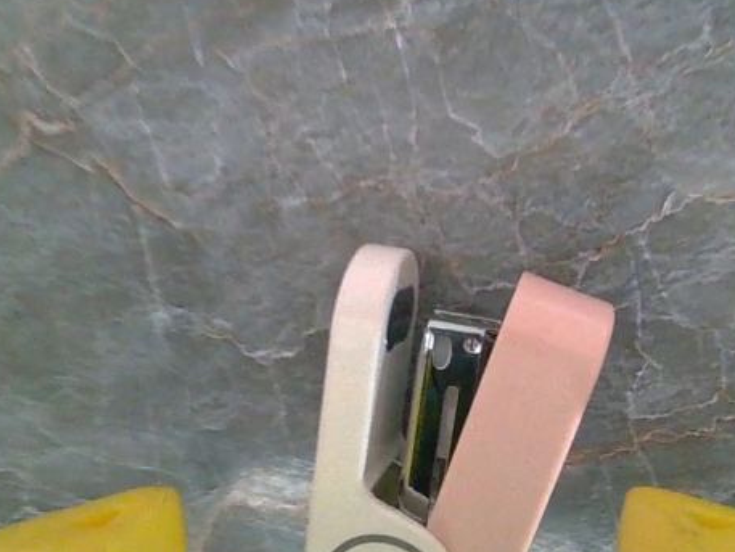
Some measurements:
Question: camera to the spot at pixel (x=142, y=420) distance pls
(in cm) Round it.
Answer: Estimated at 14 cm.

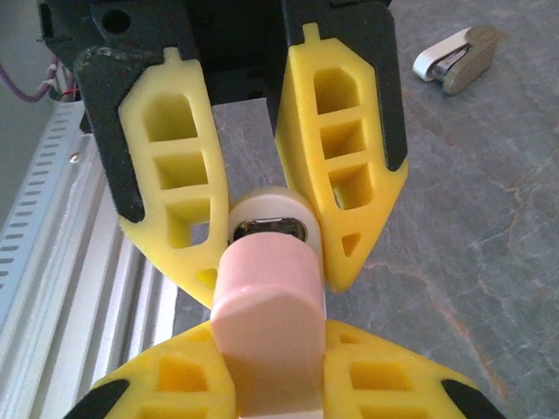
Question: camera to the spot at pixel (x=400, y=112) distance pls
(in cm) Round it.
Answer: Estimated at 9 cm.

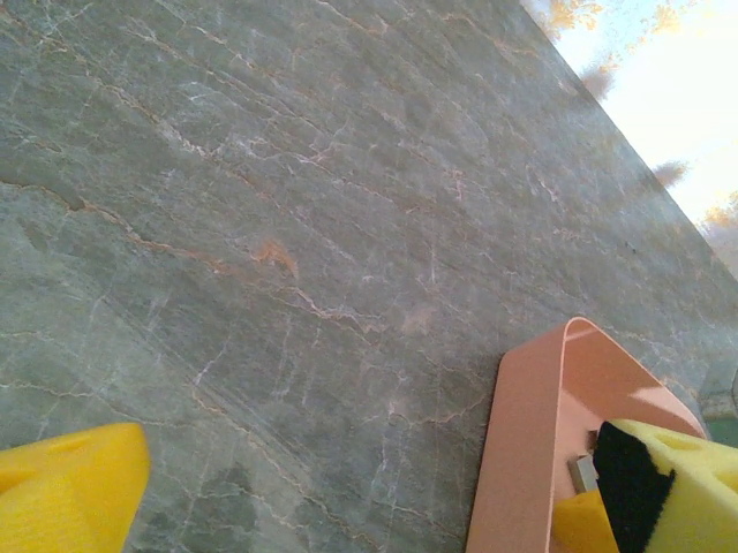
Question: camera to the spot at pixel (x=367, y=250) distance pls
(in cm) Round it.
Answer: Estimated at 21 cm.

